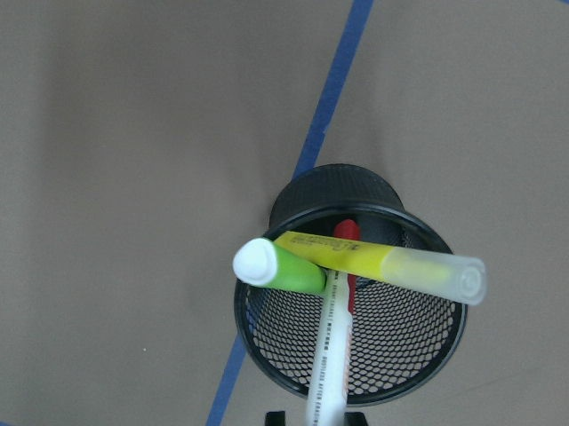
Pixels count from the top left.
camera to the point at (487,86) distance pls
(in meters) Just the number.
0.221
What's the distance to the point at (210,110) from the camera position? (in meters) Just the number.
0.236
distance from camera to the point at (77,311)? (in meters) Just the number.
0.283
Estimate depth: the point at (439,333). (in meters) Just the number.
0.170
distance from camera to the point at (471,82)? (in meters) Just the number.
0.221
